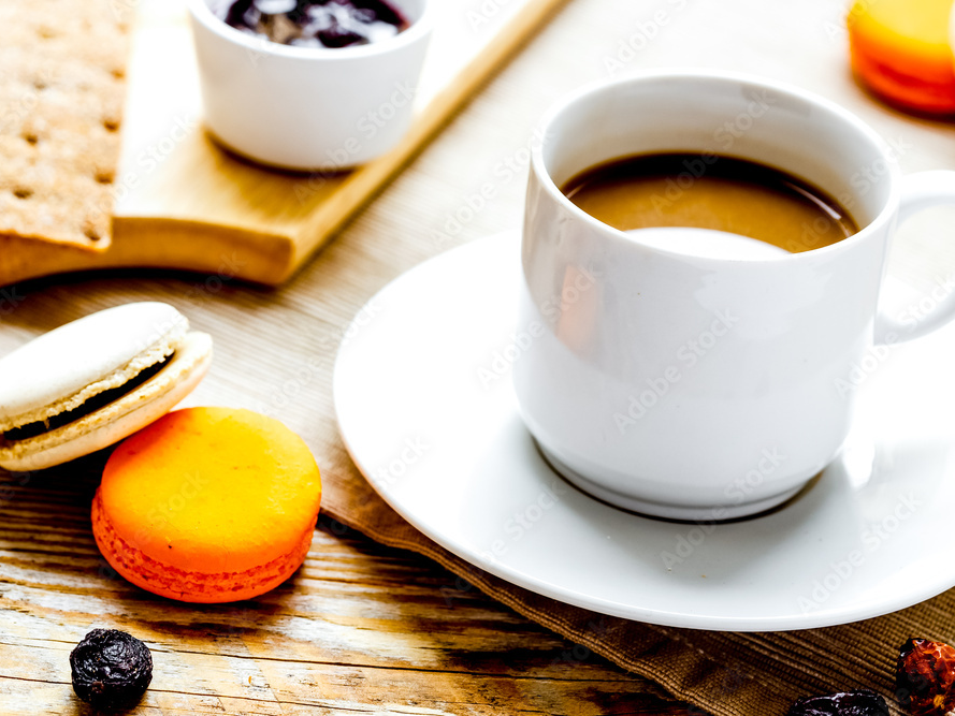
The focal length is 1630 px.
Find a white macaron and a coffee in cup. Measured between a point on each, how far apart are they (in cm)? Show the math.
White macaron: pixel (85, 384), depth ≈ 30.6 cm
Coffee in cup: pixel (712, 200), depth ≈ 32.2 cm
Offset across the image ≈ 12.6 cm
Depth offset = 32.2 − 30.6 = 1.6 cm
Straight-line distance = √(offset across the image² + depth offset²) = √(12.6² + 1.6²) = 12.7 cm
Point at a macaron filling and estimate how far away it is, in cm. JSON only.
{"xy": [85, 407], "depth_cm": 31.2}
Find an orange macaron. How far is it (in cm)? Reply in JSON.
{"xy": [208, 505], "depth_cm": 30.2}
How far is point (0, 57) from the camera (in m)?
0.39
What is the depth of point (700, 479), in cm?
29.5
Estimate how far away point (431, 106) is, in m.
0.42
